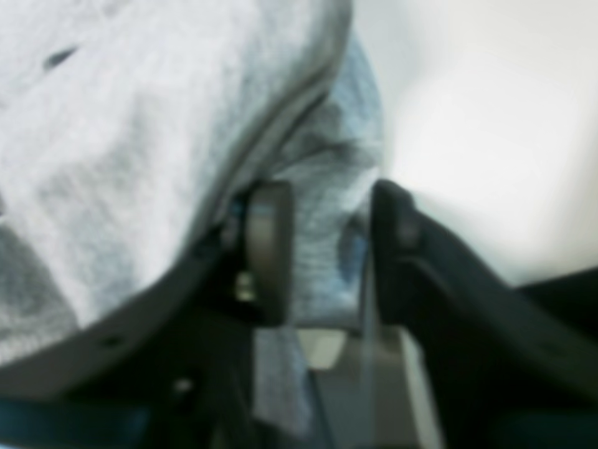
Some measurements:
- the spot at (509, 163) distance to camera: 4.4 in.
- the spot at (384, 66) depth: 4.8 in.
- the spot at (593, 137) range from camera: 4.1 in.
